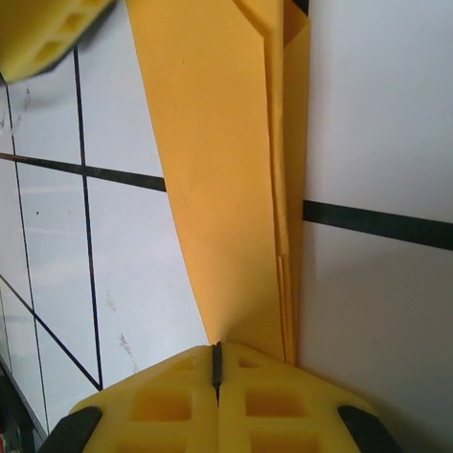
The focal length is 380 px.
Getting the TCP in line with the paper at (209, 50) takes zero centimetres to the left and seven centimetres up.
